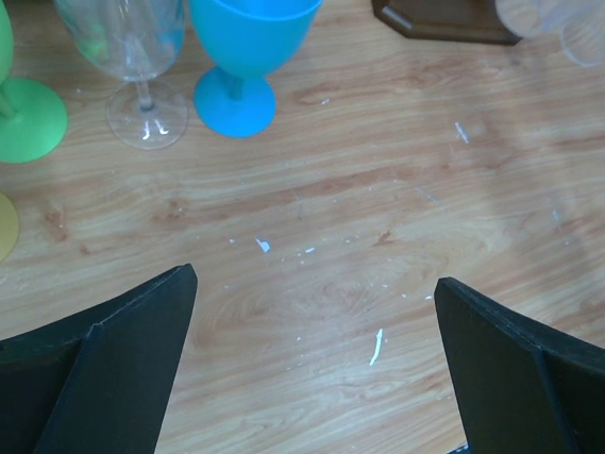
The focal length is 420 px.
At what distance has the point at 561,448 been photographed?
71 millimetres

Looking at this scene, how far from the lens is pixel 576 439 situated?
6.7 cm

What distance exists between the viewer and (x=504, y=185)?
447 millimetres

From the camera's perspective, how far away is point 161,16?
229 mm

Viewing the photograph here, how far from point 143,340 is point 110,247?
0.258 meters

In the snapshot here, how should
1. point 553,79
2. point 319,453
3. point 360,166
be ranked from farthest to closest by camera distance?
1. point 553,79
2. point 360,166
3. point 319,453

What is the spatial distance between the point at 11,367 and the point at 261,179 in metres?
0.326

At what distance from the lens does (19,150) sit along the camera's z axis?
33.7cm

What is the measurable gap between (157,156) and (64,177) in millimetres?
75

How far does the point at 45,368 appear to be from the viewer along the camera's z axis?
0.231 ft

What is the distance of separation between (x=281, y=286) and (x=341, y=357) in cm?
8.2

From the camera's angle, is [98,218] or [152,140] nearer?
[98,218]

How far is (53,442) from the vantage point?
73 millimetres

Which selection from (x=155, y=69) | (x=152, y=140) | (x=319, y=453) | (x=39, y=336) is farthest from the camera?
(x=152, y=140)

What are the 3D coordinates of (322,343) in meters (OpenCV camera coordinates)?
(0.018, 0.102, 0.362)

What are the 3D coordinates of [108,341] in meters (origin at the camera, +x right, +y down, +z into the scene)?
(-0.042, 0.025, 0.091)

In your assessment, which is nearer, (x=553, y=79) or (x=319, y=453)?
(x=319, y=453)

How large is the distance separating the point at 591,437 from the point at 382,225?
0.341 meters

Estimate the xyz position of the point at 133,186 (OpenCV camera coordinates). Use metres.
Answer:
(-0.142, -0.034, 0.354)

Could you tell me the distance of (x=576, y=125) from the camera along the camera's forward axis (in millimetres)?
493

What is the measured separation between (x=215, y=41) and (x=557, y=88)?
44.4cm

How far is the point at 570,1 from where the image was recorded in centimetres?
33.2
